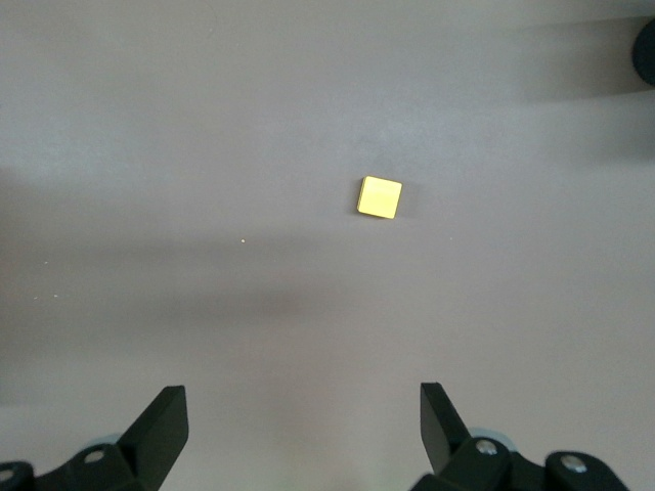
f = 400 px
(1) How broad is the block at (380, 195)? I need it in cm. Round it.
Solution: 6 cm
